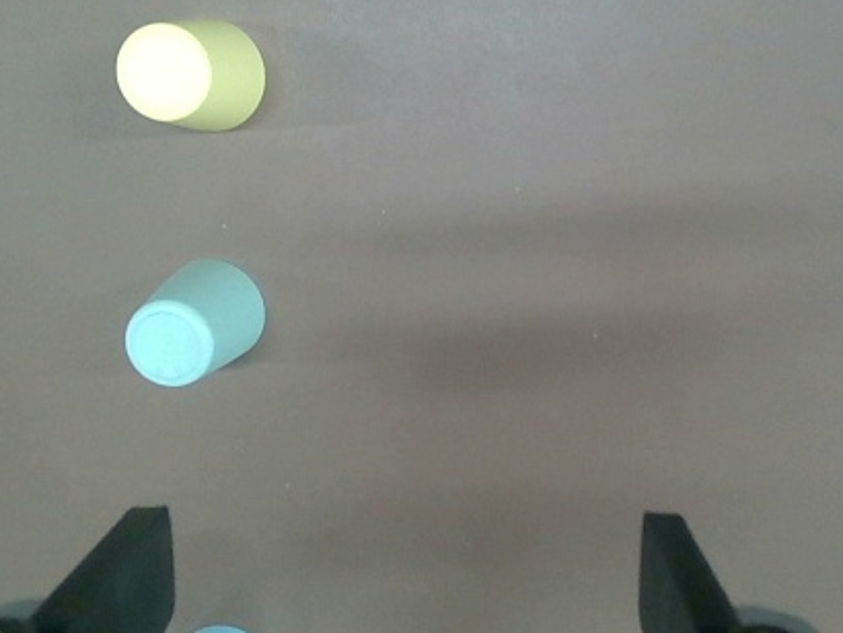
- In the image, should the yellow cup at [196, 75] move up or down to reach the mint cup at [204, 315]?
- Down.
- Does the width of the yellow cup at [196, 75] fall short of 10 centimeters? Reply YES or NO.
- YES.
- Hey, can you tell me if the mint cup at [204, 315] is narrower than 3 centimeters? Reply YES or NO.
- NO.
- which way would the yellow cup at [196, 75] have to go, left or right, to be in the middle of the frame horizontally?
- Right.
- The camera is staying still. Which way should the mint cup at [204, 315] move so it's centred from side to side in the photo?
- Right.
